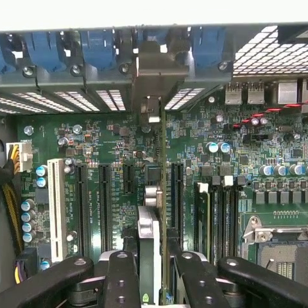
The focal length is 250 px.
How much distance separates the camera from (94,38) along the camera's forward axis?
87mm

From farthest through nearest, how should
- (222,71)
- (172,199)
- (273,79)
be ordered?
(172,199), (273,79), (222,71)

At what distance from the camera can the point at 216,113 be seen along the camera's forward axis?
8.56 inches

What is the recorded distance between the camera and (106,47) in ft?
0.30

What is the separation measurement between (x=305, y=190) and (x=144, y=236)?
0.16 metres

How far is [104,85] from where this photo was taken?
0.358ft

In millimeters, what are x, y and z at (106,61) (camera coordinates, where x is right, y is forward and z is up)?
(-18, 96, 36)

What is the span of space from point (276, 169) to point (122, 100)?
0.15 m

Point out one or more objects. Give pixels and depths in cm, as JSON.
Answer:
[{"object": "motherboard", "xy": [123, 147], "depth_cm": 21.4}, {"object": "perforated slot covers", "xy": [53, 99], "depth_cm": 13.6}, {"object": "gpu", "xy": [151, 257], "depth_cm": 13.4}]

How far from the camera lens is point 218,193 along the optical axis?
218 millimetres

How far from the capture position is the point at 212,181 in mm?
205

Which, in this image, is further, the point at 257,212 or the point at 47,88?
the point at 257,212

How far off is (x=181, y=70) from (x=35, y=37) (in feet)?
0.18

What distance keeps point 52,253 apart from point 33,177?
0.07 metres

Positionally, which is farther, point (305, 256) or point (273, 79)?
point (305, 256)

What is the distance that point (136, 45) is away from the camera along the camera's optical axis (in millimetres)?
102

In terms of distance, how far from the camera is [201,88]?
122mm

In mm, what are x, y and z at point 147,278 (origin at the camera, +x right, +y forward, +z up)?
(-4, 133, -67)
